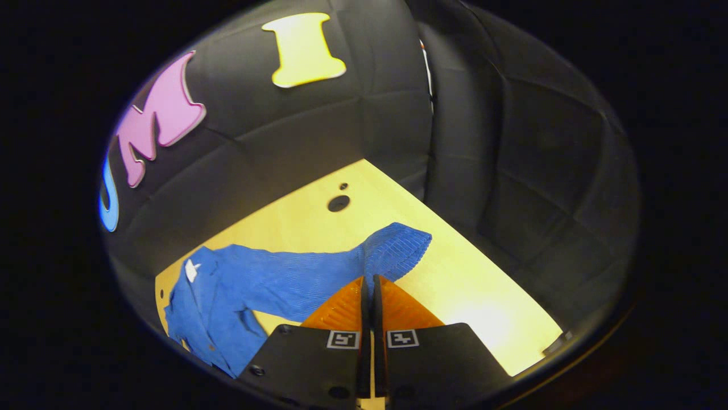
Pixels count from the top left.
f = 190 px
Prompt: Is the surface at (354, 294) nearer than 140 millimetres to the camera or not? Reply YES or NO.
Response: YES

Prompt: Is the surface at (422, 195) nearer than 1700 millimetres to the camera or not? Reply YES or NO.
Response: YES

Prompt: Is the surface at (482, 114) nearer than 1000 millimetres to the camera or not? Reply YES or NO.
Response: YES

